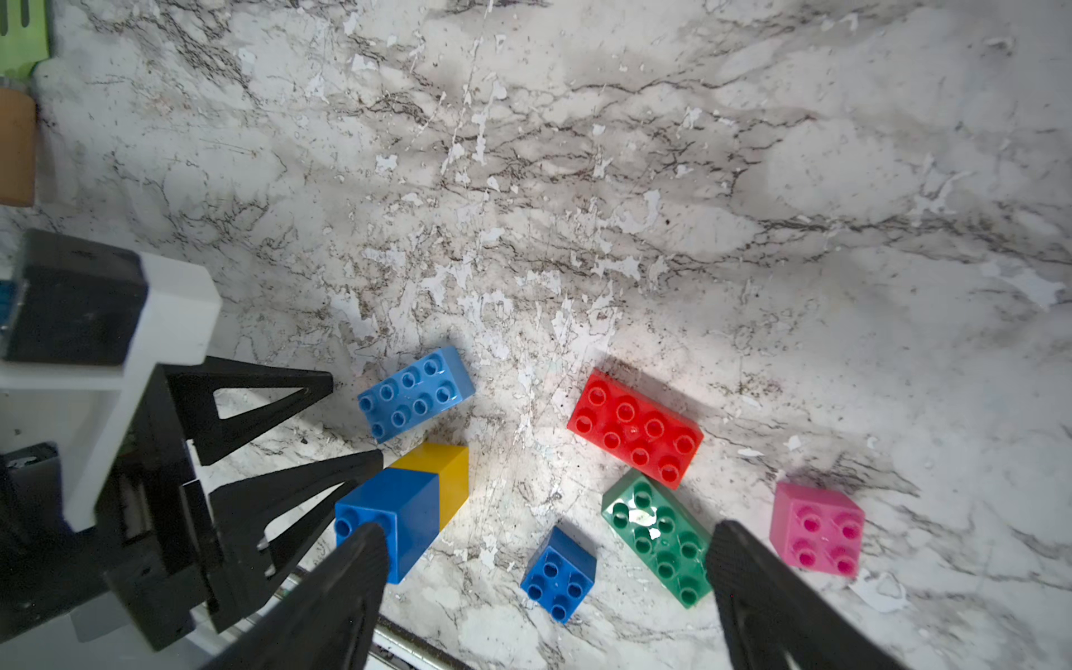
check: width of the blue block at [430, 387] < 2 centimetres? No
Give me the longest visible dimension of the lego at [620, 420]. 6.3 centimetres
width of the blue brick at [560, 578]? 3.3 centimetres
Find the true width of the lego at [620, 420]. 3.4 centimetres
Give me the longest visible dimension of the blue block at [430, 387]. 6.7 centimetres
